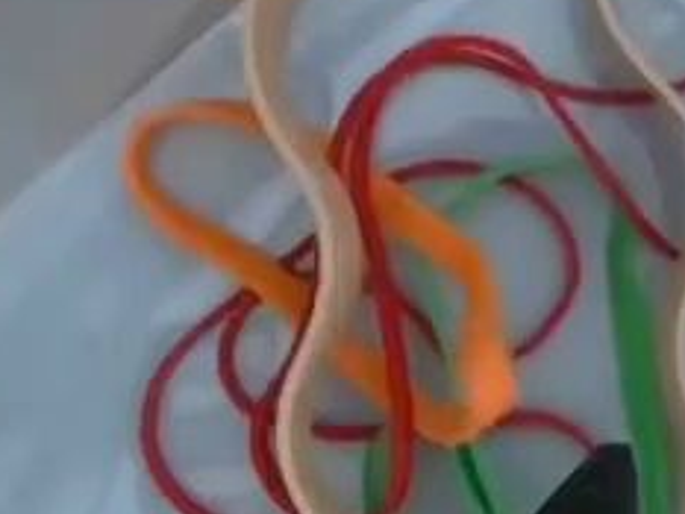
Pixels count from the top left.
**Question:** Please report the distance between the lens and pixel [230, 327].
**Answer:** 6.3in

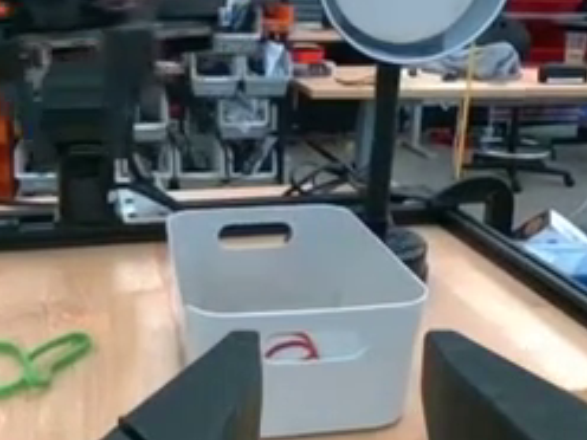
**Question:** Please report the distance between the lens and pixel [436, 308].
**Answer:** 24.0in

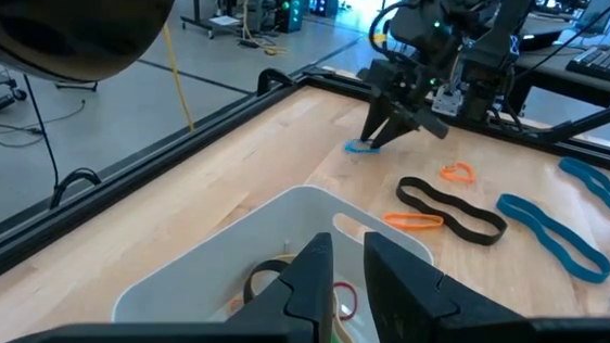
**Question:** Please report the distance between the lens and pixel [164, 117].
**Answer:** 93.9in

